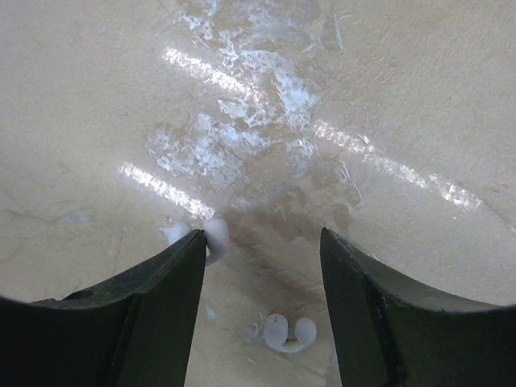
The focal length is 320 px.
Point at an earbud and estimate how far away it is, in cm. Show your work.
Location: (276, 322)
Endpoints: (263, 331), (315, 337)
Apparent span = sqrt((315 - 263)^2 + (337 - 331)^2) = 52 px
Actual span ≈ 2.8 cm
Distance from the camera = focal length * actual span / apparent span = 320 * 2.8 / 52 = 17.2 cm
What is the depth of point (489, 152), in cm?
15.4
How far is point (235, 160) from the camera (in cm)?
17.5
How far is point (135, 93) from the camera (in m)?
0.181
